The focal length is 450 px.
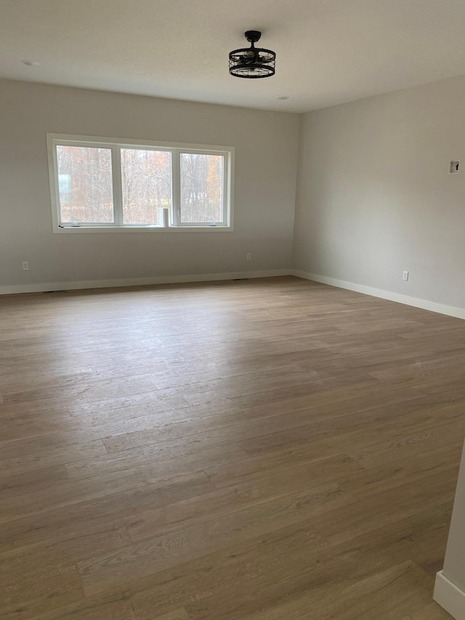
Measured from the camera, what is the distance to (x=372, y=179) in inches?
242

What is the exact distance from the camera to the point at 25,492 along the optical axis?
1961 millimetres

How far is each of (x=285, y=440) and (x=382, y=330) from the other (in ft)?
8.30

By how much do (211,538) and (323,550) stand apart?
1.38 ft

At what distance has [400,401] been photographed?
2.92m

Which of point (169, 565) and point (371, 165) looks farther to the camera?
point (371, 165)

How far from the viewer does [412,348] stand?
4.00m

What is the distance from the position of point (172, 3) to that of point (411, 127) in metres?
3.47

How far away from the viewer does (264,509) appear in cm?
187

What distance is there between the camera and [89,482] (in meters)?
2.04

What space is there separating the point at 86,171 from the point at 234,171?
88.1 inches

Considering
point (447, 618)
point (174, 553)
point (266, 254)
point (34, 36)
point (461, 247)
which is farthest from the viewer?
point (266, 254)

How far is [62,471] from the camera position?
2.12 meters

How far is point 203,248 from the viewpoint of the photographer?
7.10 meters

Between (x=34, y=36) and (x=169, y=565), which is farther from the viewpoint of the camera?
(x=34, y=36)

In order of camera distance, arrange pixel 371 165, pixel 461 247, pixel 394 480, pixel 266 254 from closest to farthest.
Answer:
1. pixel 394 480
2. pixel 461 247
3. pixel 371 165
4. pixel 266 254

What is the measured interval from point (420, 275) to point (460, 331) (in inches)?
47.1

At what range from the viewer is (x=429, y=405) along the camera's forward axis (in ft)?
9.38

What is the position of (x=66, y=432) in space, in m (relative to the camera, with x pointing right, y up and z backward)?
(-0.92, -0.68, -2.48)

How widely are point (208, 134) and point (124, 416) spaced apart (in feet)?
17.2

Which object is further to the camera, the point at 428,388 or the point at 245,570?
the point at 428,388

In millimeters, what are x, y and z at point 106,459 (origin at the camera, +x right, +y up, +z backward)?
(-627, -740, -2229)

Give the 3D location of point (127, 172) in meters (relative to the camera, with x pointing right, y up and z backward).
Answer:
(-1.51, 1.98, -6.46)
